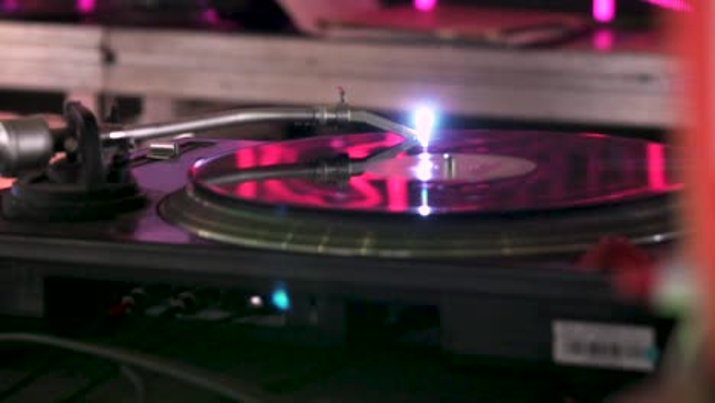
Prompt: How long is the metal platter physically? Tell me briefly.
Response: Lengthwise, the metal platter comes in at around 306 mm.

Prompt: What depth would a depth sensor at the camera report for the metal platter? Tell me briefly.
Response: The metal platter sits 1172 mm from the camera.

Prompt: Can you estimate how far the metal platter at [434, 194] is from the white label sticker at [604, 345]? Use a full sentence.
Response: The vector from the white label sticker at [604, 345] to the metal platter at [434, 194] has a length of 189 mm.

